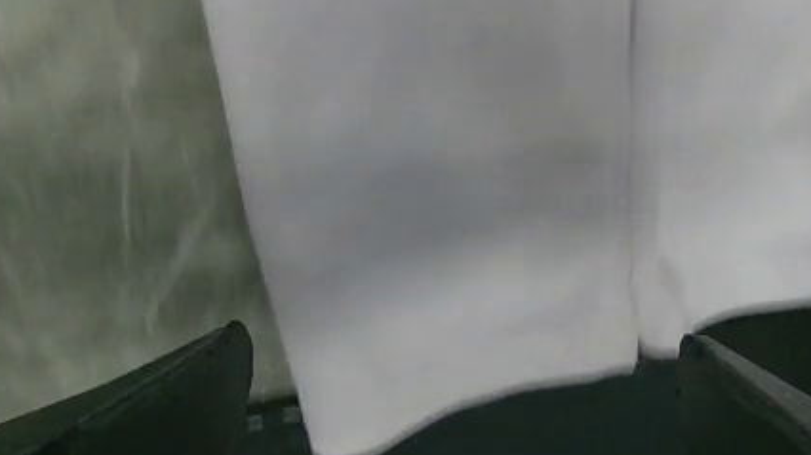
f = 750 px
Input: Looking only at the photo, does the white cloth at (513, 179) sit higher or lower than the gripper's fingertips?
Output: Higher.
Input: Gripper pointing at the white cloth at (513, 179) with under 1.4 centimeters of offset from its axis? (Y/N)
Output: N.
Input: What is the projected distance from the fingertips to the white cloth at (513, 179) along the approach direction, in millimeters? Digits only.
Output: 81
